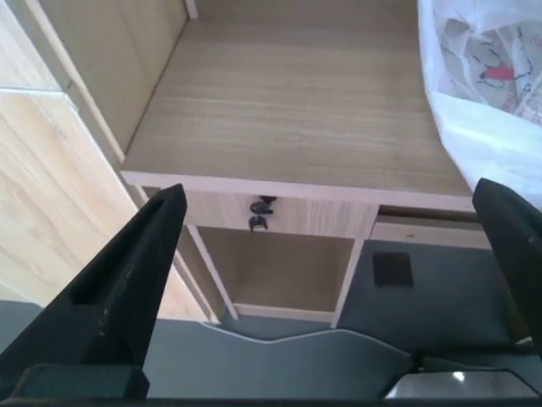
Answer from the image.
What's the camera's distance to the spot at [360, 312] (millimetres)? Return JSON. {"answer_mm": 1053}
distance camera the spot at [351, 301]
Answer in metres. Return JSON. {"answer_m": 1.074}
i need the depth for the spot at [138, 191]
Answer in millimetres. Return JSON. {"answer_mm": 510}
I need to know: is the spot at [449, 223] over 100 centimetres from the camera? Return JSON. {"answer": false}
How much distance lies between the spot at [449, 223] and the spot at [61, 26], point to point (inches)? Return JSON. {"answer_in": 19.6}
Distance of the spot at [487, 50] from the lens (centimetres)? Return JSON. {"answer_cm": 55.2}
